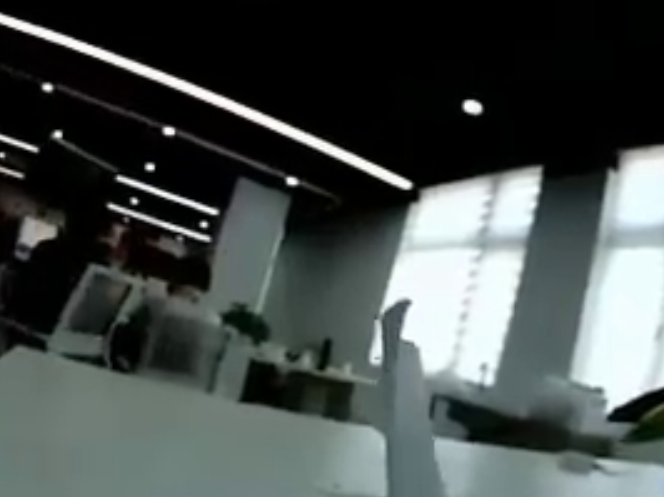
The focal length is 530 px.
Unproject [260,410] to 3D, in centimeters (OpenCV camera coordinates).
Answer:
(-15.6, 33.1, 105.6)

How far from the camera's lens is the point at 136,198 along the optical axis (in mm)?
6590

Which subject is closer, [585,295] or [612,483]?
[612,483]

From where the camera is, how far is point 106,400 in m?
0.717

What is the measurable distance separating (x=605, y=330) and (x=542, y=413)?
2.450ft

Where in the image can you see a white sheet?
[408, 473]

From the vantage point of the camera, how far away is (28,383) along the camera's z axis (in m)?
0.652

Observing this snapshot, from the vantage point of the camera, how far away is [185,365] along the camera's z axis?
251.2 cm

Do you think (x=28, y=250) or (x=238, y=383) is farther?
(x=238, y=383)

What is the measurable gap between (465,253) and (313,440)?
3684 mm

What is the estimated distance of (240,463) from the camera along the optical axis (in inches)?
23.82

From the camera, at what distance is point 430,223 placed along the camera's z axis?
5004mm

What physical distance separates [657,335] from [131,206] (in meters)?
6.115

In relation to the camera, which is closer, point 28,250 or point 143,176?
point 28,250

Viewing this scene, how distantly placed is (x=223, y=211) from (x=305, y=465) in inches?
226.88

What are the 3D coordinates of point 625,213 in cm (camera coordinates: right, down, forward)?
(189.7, -27.7, 306.1)

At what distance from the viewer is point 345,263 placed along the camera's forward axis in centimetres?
623.3

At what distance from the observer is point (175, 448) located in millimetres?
588
